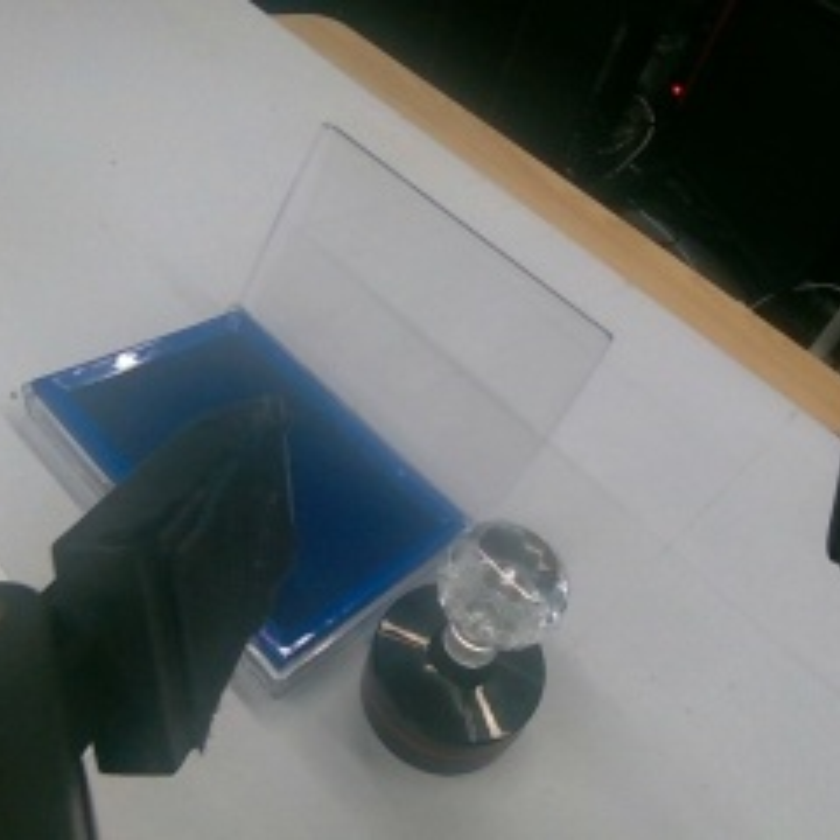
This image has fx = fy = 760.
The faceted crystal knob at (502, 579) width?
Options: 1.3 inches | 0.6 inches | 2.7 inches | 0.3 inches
1.3 inches
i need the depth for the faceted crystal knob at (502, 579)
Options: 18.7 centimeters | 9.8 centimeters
18.7 centimeters
